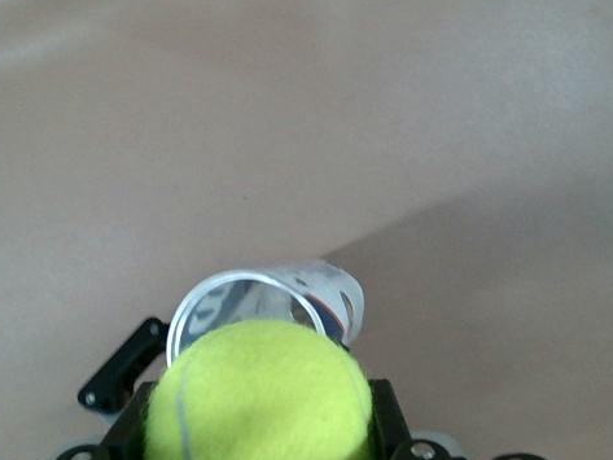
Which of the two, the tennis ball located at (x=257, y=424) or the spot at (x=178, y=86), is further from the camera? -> the spot at (x=178, y=86)
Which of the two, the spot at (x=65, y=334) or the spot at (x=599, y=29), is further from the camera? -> the spot at (x=65, y=334)
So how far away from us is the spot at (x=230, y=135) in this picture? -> 16.8 in
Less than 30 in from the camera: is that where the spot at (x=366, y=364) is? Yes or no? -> yes
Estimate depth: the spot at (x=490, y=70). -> 15.6 in
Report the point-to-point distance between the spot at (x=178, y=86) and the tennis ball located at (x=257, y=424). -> 14.4 in
